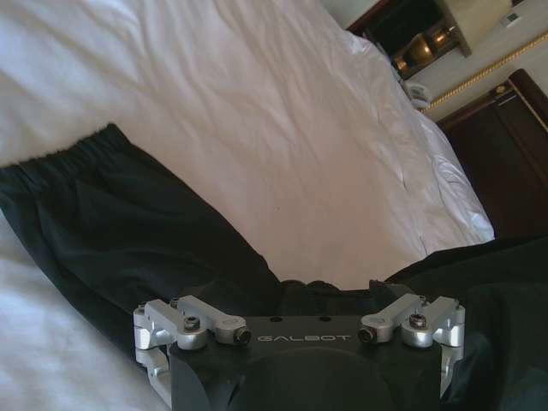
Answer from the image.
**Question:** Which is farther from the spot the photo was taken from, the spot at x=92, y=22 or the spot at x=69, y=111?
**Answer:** The spot at x=92, y=22

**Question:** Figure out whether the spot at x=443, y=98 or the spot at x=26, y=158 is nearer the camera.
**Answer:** The spot at x=26, y=158

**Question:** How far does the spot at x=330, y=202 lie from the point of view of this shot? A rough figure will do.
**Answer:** 598 mm

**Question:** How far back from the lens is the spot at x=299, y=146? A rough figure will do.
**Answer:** 589 mm

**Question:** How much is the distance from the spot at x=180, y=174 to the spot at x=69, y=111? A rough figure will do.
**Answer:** 113 mm

